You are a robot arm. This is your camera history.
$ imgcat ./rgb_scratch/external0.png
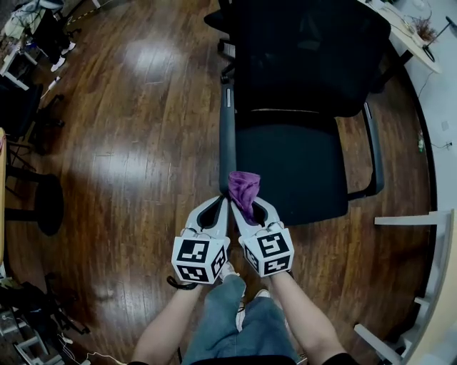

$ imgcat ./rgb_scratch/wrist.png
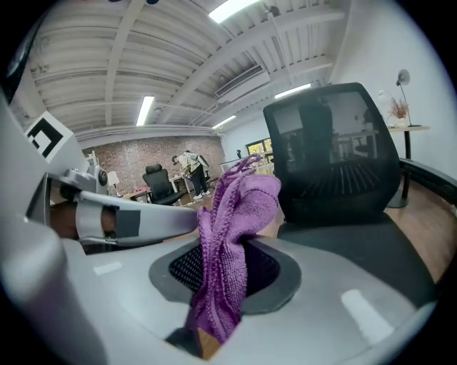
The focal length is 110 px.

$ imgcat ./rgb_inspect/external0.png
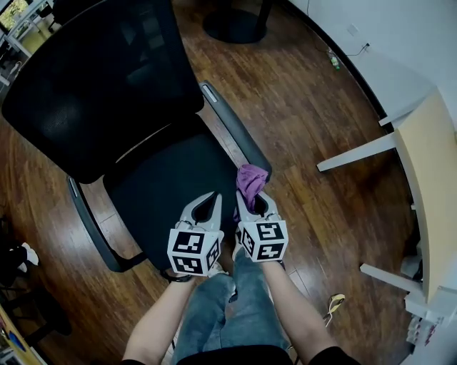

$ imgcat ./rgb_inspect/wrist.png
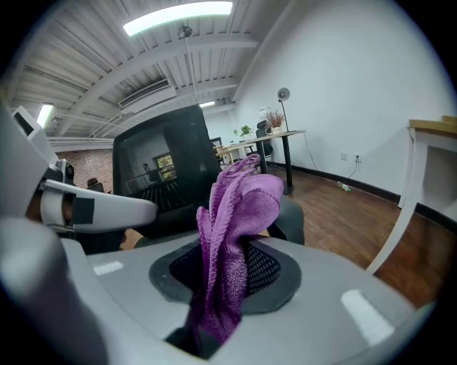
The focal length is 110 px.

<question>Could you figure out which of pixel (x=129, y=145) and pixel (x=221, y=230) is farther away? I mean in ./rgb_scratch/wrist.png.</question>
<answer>pixel (x=129, y=145)</answer>
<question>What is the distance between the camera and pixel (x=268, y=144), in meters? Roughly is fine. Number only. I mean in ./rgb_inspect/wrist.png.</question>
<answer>2.4</answer>
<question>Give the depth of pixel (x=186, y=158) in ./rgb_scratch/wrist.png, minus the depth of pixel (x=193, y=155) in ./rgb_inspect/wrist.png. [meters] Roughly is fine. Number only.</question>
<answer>2.3</answer>
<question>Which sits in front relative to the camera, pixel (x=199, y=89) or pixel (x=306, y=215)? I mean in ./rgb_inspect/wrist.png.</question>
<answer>pixel (x=306, y=215)</answer>
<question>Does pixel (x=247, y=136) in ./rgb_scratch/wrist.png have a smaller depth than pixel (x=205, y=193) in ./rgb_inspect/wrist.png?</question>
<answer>nope</answer>
